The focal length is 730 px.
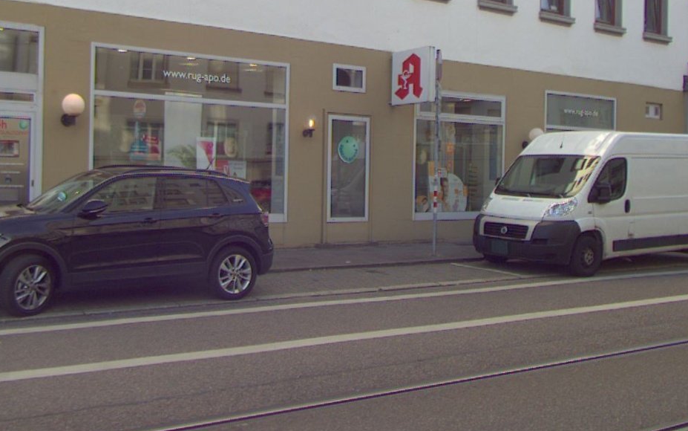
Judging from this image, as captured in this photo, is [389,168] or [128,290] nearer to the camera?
[128,290]

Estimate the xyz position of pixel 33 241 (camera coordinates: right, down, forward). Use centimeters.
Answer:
(-342, 28, 776)

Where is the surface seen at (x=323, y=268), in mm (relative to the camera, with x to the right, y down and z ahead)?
(-332, 784, 11387)

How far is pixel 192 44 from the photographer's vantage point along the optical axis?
41.5 feet

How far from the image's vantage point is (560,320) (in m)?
8.01

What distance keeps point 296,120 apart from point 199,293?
580 cm

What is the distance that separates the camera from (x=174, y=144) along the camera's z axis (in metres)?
13.2

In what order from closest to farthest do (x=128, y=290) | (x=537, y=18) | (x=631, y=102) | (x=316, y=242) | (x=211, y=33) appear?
(x=128, y=290) < (x=211, y=33) < (x=316, y=242) < (x=537, y=18) < (x=631, y=102)

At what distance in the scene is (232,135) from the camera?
1400cm

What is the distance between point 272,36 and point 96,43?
3278 millimetres

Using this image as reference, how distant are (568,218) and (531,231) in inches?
24.1

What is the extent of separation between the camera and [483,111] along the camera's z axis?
56.2ft

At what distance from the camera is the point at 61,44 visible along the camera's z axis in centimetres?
1123

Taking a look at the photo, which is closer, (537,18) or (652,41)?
(537,18)

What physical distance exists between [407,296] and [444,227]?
7579 millimetres

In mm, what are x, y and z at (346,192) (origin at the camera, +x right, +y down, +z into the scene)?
(19, -549, 17602)

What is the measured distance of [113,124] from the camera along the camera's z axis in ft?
41.1

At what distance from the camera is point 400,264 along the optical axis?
12.2m

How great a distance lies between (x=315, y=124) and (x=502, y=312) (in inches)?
274

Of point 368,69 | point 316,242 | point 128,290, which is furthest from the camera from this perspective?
point 368,69

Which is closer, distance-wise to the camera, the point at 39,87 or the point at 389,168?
the point at 39,87

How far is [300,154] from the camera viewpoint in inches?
558

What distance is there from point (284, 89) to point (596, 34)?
976cm
